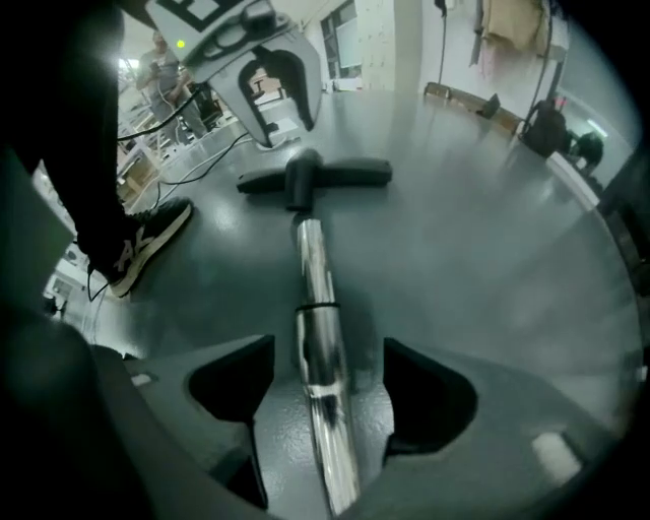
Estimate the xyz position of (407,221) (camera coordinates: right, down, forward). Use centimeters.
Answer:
(11.0, -5.5, 19.1)

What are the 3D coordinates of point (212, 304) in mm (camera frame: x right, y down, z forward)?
(-156, 57, 178)

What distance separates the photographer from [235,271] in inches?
7.71

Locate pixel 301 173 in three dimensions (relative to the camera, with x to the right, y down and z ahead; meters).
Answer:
(-0.036, -0.126, 0.197)

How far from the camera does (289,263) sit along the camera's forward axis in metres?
0.190

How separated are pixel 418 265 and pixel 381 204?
0.342 ft

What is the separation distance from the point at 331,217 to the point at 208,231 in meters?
0.233

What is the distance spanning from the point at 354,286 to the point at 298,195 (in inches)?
5.49

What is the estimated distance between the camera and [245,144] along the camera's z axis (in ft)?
1.482

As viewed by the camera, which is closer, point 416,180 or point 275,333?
point 275,333

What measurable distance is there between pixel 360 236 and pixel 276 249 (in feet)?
0.367

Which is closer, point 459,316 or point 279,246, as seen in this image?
point 459,316

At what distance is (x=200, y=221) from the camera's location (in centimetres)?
26.6

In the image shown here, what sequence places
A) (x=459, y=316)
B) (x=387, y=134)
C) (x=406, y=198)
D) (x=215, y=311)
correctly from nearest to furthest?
(x=459, y=316)
(x=215, y=311)
(x=406, y=198)
(x=387, y=134)

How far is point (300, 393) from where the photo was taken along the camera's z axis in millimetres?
123

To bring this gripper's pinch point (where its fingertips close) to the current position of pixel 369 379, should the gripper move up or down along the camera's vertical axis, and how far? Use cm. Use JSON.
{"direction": "down", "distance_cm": 5.7}

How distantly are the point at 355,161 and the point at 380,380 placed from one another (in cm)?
28.5

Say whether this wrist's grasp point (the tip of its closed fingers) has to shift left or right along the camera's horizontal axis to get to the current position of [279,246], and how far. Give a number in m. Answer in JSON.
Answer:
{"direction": "left", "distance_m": 0.057}

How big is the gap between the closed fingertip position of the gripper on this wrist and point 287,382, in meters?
0.078

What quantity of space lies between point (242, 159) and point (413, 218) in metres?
0.487

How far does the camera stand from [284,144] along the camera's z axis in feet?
1.228

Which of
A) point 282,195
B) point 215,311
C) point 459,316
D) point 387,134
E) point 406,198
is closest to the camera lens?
point 459,316

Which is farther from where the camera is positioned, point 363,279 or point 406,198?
point 406,198

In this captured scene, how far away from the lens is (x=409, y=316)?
14.1 centimetres

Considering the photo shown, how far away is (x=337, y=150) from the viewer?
1.008 feet

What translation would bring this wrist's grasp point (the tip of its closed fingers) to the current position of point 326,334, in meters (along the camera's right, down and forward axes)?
(0.007, 0.002, 0.005)

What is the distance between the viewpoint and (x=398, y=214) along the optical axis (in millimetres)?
199
